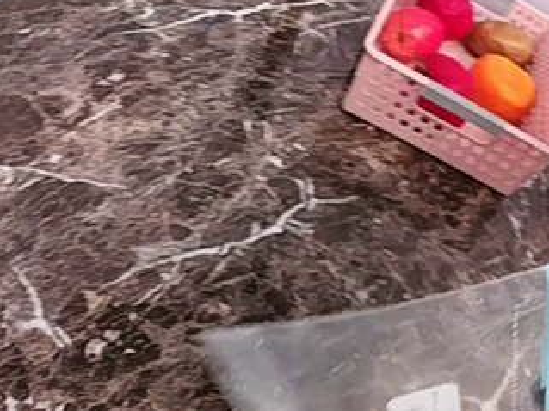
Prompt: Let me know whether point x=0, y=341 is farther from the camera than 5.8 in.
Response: yes

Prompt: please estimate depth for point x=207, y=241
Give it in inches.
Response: 17.2 in

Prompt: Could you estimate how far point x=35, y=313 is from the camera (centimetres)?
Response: 36.4 cm

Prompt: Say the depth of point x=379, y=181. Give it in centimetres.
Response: 52.5 cm

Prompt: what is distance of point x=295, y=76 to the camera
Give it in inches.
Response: 22.8 in

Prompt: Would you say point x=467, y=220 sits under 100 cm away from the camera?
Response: yes

